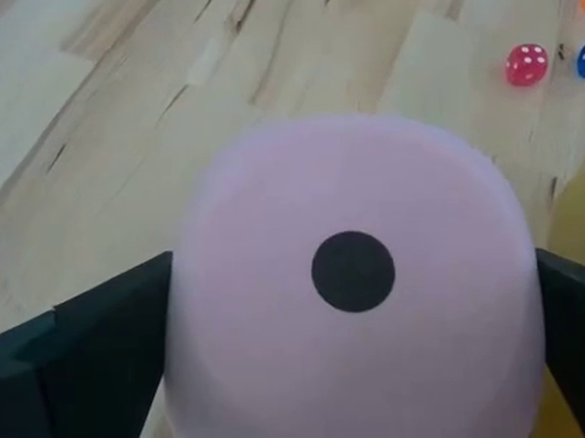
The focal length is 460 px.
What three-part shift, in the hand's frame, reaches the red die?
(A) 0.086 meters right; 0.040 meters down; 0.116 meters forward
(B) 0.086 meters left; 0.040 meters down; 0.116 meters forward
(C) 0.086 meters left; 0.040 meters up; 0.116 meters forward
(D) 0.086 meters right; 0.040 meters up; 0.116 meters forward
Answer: D
